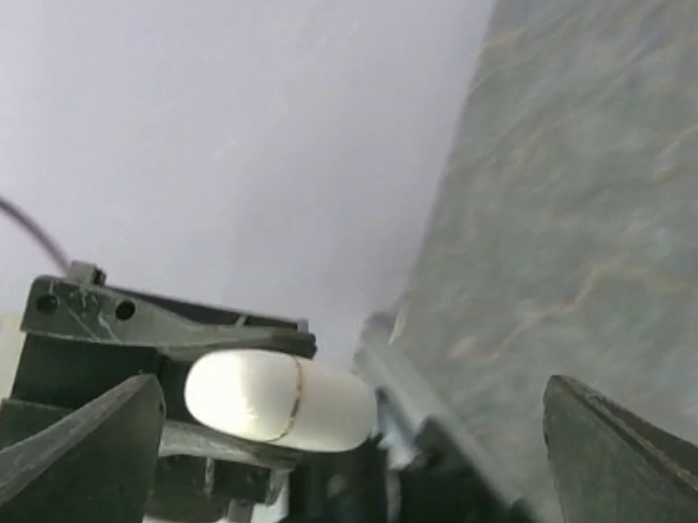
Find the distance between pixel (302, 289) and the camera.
79.7 cm
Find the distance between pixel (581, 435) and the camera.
12.0 cm
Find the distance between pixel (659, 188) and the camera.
42.6 cm
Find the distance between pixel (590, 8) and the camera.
53.1 cm
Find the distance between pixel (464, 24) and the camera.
75.7 cm
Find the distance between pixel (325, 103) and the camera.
74.4 cm
